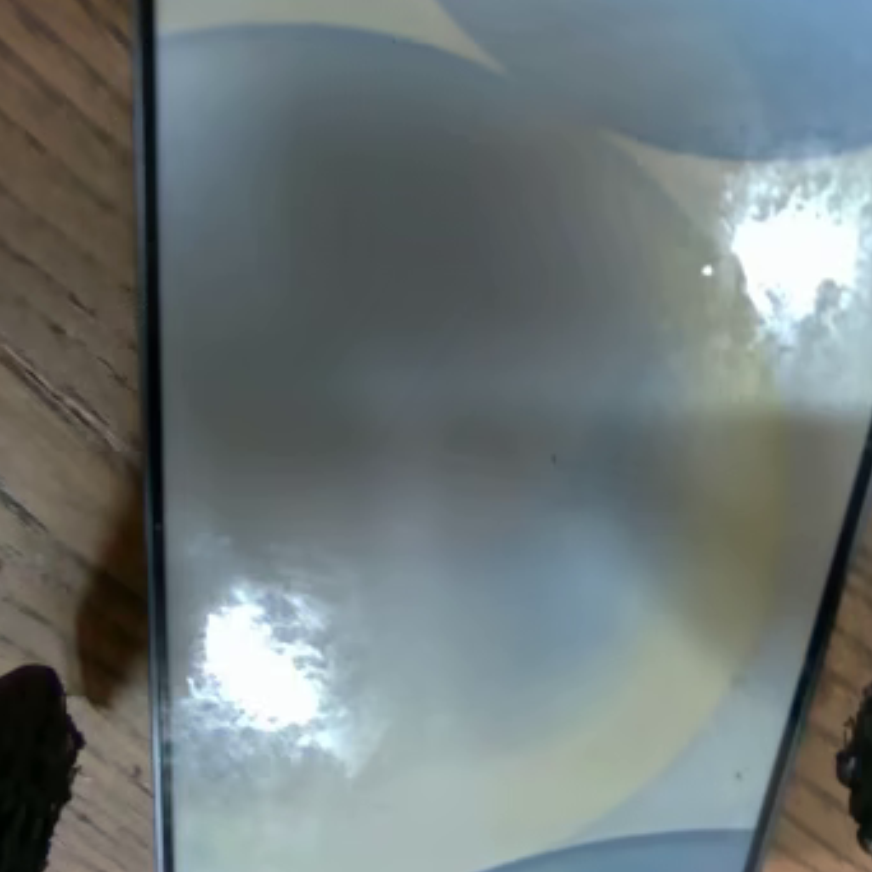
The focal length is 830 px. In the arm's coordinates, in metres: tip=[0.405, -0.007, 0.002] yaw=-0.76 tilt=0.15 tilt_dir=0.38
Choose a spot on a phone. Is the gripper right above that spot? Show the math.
Phone: at (552, 192)
Going straight down, the gripper lands at: (466, 690)
Offset right in the image ≈ 0.008 m
Offset up in the image ≈ 0.059 m
Image right, in the arm's axes = (cos(yaw), sin(yaw)) = (cos(-0.76), sin(-0.76)) = (0.725, -0.689)
Image up, in the arm's axes = (-sin(yaw), cos(yaw)) = (0.689, 0.725)
Move = offset right × image right + offset up × image up = 0.008 × (0.725, -0.689) + 0.059 × (0.689, 0.725) = (0.046, 0.037) m
Goal = tip + move = (0.405, -0.007) + (0.046, 0.037) = (0.451, 0.030) m
Distance to move = √(0.046² + 0.037²) = 0.059 m
Lined up (within 0.02 m)? 0.059 ≥ 0.02, so no
